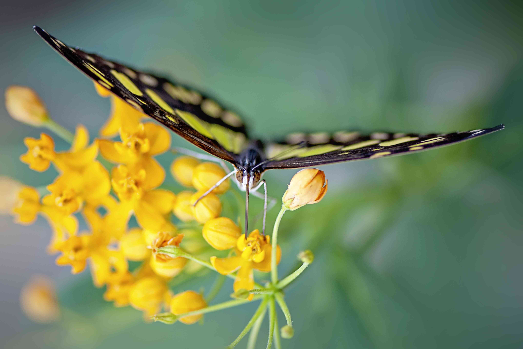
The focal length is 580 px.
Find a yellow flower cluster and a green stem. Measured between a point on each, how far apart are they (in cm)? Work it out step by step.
Yellow flower cluster: at (149, 212), depth ≈ 10.0 cm
Green stem: at (190, 256), depth ≈ 8.7 cm
Difference in the image plane ≈ 1.0 cm
Depth difference = 10.0 - 8.7 = 1.3 cm
Distance = sqrt(difference in the image plane^2 + depth difference^2) = sqrt(1.0^2 + 1.3^2) = 1.6 cm
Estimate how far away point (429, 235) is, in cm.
12.4
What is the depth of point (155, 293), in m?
0.100
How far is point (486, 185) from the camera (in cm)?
12.5
